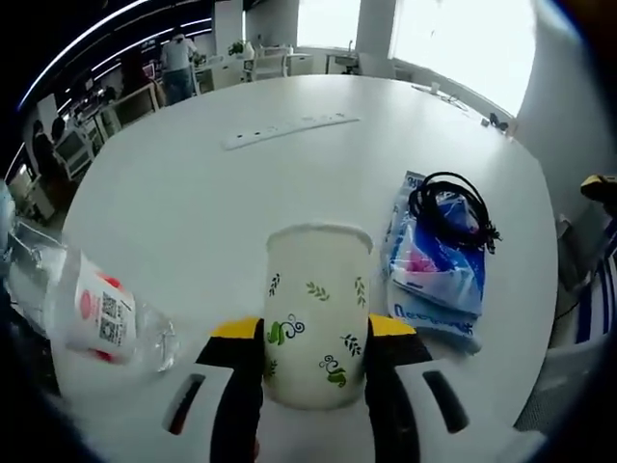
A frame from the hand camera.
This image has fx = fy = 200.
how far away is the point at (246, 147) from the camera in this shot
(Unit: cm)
29.7 cm
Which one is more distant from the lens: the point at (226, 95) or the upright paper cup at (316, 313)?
the point at (226, 95)
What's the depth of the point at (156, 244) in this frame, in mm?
176 mm
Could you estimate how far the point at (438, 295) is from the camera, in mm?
130 mm
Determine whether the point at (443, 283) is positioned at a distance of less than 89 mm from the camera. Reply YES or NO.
NO
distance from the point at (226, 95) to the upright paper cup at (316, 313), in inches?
28.9 in
